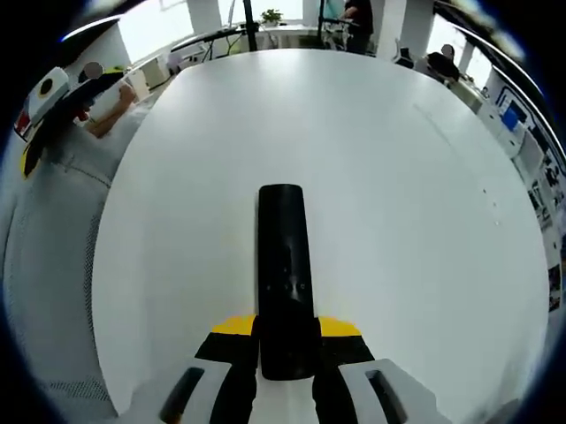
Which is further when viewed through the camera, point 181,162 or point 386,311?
point 181,162

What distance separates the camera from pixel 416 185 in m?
0.17

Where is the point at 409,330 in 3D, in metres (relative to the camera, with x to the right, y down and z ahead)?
(0.105, 0.089, 0.113)

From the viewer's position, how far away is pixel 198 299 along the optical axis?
131 millimetres

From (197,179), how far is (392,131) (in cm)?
26.9

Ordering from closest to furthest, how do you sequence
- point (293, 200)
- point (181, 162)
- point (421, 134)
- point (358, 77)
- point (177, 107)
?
point (293, 200), point (181, 162), point (421, 134), point (177, 107), point (358, 77)

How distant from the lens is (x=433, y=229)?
0.15 meters

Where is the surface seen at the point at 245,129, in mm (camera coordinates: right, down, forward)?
(-50, -125, 213)

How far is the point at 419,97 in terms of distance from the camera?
0.970ft

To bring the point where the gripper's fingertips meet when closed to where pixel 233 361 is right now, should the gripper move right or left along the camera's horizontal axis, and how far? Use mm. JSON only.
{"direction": "left", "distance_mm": 33}

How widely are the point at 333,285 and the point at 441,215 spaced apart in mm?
155

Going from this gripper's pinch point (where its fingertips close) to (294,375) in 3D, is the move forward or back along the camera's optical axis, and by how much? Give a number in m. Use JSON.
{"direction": "back", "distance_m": 0.038}

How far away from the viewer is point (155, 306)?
0.13 meters

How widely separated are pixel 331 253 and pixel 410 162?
168mm

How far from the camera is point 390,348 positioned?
10.9 centimetres

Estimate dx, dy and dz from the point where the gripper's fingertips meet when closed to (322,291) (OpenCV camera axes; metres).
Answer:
(0.017, -0.006, 0.005)

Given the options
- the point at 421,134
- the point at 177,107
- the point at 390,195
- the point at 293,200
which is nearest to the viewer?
the point at 293,200

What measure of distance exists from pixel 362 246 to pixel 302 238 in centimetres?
5.3

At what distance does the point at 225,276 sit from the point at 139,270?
0.318ft

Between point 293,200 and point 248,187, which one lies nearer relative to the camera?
point 293,200

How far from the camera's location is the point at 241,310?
0.420 ft

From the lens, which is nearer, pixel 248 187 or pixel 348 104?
pixel 248 187

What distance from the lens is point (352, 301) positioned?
12.9cm

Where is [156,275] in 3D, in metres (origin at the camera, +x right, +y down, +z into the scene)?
(-0.117, 0.045, 0.138)

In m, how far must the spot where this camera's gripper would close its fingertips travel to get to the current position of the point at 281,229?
0.06

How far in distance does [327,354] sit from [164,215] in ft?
0.60

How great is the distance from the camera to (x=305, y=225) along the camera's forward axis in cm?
14.3
